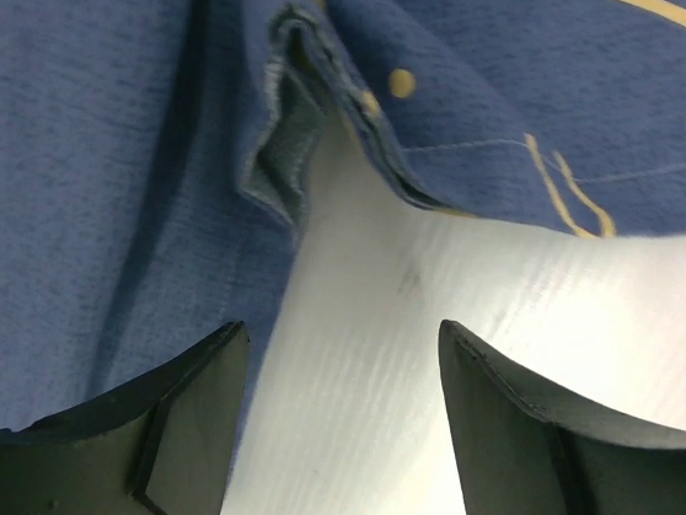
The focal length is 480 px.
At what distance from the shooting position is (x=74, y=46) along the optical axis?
0.107 metres

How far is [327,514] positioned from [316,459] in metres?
0.025

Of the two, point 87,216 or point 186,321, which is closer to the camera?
point 87,216

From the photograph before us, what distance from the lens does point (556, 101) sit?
145 mm

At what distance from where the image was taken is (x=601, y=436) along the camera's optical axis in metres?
0.062

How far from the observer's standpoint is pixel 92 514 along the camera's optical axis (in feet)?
0.197

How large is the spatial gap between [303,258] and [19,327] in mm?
90

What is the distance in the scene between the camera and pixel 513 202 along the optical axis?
122 millimetres

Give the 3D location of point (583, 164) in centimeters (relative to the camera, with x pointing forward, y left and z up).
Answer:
(14.8, -7.4, 2.9)

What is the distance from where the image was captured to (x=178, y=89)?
13.8 centimetres

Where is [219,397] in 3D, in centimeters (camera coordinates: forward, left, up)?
(11.6, 3.0, -3.4)

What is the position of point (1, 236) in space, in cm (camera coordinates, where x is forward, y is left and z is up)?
(13.3, 9.6, 0.6)

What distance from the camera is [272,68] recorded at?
0.330 ft

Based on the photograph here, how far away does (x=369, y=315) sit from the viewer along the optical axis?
6.55 inches

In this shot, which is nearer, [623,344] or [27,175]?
[27,175]

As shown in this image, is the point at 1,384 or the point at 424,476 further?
the point at 424,476

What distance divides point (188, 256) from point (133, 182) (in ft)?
0.160

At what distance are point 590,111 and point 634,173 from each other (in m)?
0.024

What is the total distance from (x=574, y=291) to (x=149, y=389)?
13.4 cm

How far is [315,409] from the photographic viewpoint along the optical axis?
0.176 meters

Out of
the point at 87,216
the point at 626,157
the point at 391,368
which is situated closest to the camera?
the point at 87,216

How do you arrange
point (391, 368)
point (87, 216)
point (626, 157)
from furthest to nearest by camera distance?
point (391, 368) > point (626, 157) > point (87, 216)

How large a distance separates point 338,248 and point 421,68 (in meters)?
0.064
